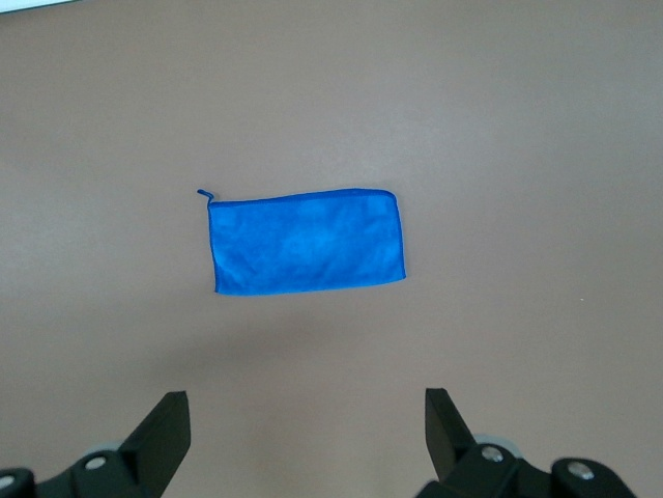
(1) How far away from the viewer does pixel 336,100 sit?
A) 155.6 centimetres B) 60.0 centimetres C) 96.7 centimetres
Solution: B)
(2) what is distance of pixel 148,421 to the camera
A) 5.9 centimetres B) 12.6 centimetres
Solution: B)
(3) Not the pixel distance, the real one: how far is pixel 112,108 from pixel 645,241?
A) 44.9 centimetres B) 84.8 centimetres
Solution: B)
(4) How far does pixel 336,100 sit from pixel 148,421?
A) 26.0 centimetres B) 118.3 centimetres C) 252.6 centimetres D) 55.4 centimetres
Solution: D)
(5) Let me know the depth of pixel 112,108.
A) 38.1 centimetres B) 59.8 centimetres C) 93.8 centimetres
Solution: B)
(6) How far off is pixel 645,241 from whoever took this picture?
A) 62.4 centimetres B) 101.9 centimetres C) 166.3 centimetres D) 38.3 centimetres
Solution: A)
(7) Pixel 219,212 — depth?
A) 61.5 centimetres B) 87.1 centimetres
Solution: A)
